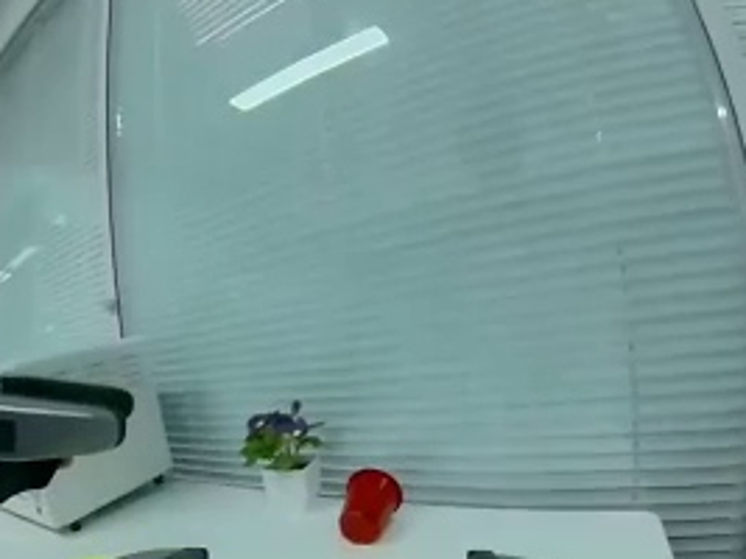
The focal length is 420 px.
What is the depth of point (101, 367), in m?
0.635
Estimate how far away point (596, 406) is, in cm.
45.7
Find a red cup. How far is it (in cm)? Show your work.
Position in the image: (373, 496)
Edge pixels: (364, 542), (378, 471)
Size in the image = √((378 - 364)² + (542 - 471)²) = 72 px
Actual size ≈ 8.7 cm
Distance = focal length × actual size / size in the image = 420 × 8.7 / 72 = 50.7 cm
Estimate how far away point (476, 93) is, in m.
0.486
